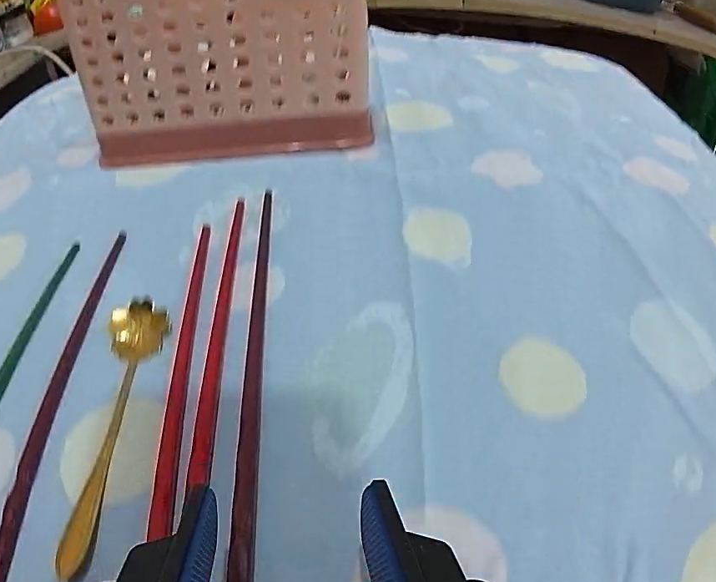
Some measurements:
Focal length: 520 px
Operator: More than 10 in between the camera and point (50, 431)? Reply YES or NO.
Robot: NO
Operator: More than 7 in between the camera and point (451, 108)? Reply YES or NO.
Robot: YES
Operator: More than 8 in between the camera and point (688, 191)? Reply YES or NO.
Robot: YES
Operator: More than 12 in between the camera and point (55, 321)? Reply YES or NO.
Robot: NO
